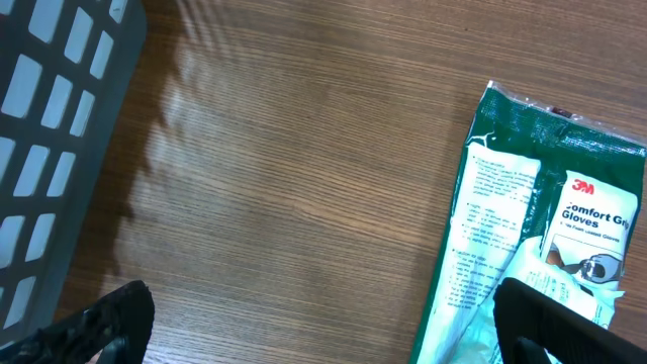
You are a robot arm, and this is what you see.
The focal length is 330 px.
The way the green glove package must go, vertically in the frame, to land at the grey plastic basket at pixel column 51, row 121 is up.
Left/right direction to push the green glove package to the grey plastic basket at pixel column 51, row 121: left.
